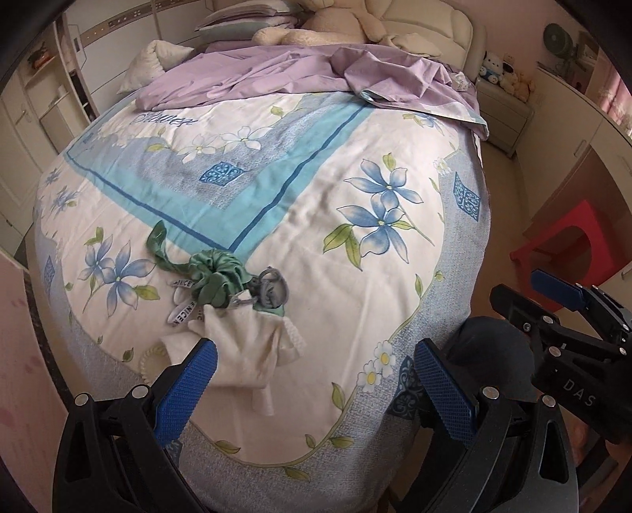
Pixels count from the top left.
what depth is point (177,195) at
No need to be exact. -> 38 centimetres from the camera.
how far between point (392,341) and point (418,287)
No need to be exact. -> I'd say 9 centimetres.
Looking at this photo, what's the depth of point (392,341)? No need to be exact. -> About 29 centimetres.
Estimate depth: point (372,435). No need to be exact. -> The depth is 26 centimetres.
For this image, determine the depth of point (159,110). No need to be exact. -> It's roughly 60 centimetres from the lens.
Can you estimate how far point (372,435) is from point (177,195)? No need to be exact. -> The distance is about 50 centimetres.
